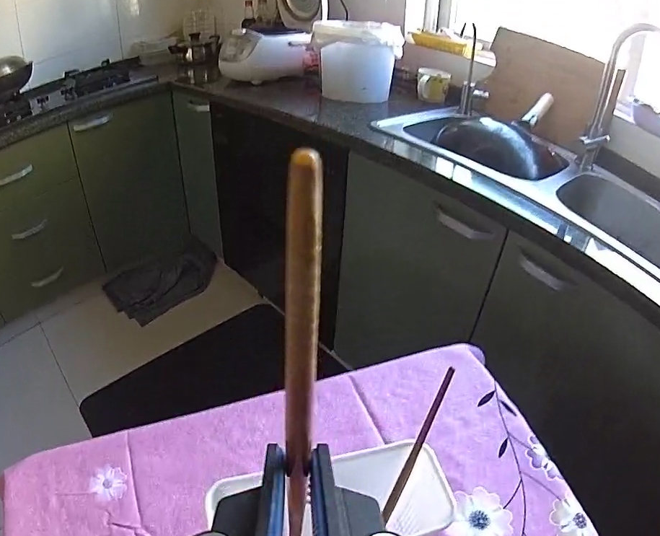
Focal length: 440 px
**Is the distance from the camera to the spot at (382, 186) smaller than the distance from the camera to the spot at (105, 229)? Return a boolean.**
true

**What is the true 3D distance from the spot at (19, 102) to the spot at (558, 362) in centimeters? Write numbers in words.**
one hundred eighty-three centimetres

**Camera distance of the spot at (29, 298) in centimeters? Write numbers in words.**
one hundred forty-four centimetres

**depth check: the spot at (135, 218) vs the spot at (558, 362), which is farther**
the spot at (135, 218)

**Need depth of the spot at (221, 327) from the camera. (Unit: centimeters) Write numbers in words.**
one hundred fifty-five centimetres

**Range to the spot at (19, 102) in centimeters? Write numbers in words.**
one hundred twenty-seven centimetres

